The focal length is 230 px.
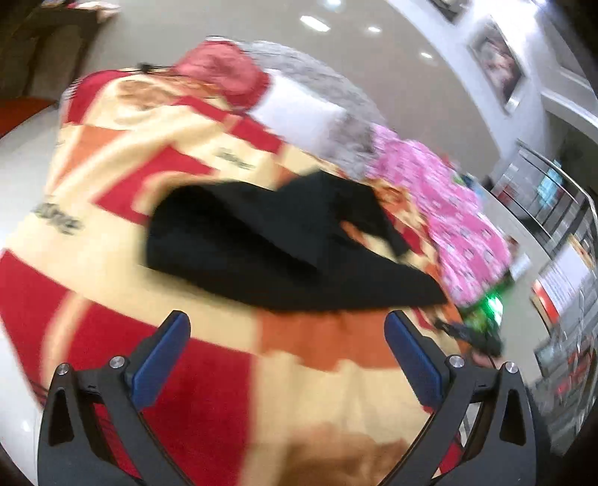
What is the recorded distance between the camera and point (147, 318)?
0.124 meters

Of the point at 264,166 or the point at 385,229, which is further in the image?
the point at 385,229

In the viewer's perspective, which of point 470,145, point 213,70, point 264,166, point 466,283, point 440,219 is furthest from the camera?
point 470,145

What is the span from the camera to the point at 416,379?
0.073 metres

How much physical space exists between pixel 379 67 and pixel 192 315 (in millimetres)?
1606

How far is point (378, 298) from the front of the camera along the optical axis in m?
0.305

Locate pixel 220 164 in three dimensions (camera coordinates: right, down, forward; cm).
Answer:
(-11.4, -11.6, 31.3)

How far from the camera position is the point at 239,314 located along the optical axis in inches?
6.85

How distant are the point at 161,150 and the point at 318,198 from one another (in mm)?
226

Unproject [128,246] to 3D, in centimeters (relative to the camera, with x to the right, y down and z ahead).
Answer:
(-13.5, 0.2, 14.7)

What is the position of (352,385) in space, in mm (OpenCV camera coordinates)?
(51, 131, 179)

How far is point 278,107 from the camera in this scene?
81.6cm

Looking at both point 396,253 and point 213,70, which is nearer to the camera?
point 396,253

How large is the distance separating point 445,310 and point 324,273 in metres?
0.429

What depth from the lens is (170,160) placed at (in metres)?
0.252

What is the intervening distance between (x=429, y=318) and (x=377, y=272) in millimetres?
181

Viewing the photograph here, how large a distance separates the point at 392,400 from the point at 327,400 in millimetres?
94

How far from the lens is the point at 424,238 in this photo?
0.751 m

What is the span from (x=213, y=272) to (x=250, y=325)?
2.01 inches

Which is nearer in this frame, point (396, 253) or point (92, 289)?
point (92, 289)

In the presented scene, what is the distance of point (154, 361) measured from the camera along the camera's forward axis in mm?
66

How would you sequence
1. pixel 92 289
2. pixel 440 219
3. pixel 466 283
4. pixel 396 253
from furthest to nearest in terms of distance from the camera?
pixel 440 219
pixel 466 283
pixel 396 253
pixel 92 289

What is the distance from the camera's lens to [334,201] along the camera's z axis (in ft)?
1.260
